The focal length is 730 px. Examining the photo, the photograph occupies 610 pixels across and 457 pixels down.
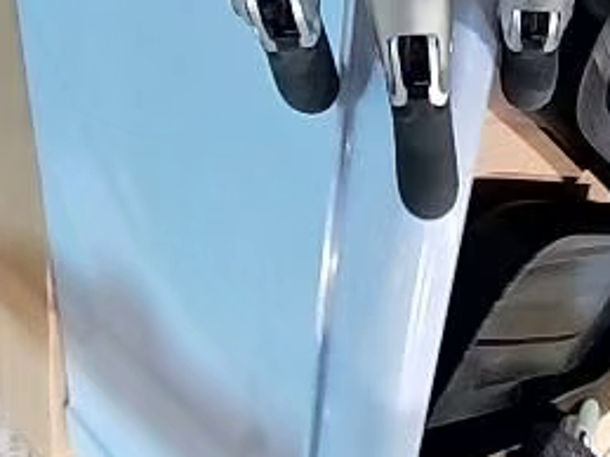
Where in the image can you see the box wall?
(182, 246)

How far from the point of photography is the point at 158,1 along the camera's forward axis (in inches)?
11.96

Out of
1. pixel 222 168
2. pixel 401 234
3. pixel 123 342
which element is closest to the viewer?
pixel 401 234

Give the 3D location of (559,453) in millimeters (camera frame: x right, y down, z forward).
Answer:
(116, 104, 321)

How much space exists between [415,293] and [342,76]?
5.9cm

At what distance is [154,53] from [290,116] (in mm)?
111

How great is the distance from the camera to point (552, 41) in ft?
0.483

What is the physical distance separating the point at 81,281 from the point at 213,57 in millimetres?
236

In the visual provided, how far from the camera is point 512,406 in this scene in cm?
43.8

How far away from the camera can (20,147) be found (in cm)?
51.9

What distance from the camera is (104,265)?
1.379ft

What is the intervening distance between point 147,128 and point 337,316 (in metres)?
0.156

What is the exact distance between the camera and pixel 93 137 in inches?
15.55

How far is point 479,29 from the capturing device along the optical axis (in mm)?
165

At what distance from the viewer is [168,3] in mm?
297

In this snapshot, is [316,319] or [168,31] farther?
[168,31]

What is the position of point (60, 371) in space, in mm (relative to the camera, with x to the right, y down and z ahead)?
(-168, 102, 567)

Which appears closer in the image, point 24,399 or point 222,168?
point 222,168
